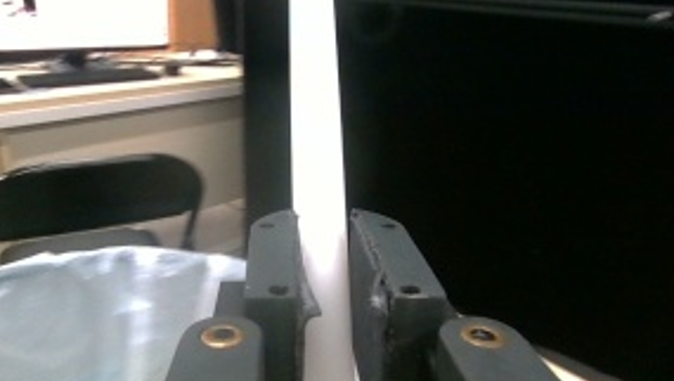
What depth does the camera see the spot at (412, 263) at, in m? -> 0.09 meters.
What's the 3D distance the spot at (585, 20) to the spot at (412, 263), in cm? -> 131 centimeters.
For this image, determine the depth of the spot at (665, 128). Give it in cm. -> 116 centimeters.
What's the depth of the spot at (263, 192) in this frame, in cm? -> 170 centimeters.
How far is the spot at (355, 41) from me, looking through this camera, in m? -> 1.62 meters.
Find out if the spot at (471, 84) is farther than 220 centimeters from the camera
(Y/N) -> N.
